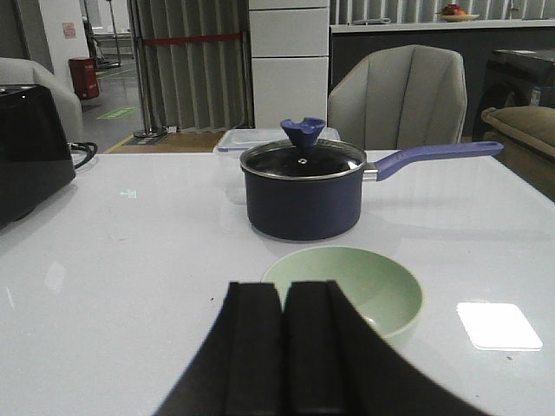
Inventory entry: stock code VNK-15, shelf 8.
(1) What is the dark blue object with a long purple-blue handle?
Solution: A saucepan with a lid
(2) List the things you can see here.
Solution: There is a lidded pot, a pale green bowl, a white table, chairs, a dark appliance at the left edge, cabinets and a counter in the background.
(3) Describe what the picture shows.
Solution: A pale green bowl and a dark blue lidded pot sit on a white table, with chairs and cabinets behind it and a dark gripper at the bottom of the view.
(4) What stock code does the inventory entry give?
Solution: The stock code is VNK-15.
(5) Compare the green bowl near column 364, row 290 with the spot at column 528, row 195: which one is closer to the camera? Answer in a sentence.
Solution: Comparing the green bowl near column 364, row 290 and the spot at column 528, row 195, the smaller distance from the camera belongs to the green bowl near column 364, row 290.
